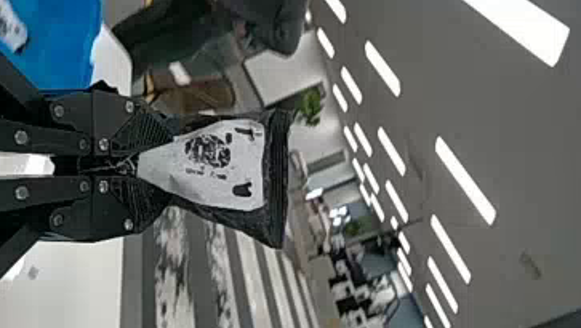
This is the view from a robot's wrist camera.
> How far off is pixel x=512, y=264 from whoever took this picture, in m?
It's roughly 3.736 meters from the lens.
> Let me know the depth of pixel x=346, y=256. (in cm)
Maybe 730.2 centimeters.
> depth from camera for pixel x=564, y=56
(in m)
Pixel x=564, y=56 sits about 2.213 meters away.
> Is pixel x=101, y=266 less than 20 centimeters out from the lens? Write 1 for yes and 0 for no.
0
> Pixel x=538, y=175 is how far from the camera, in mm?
About 2866 millimeters from the camera.
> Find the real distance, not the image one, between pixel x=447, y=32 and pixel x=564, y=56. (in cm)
Best guess: 129.8 centimeters.
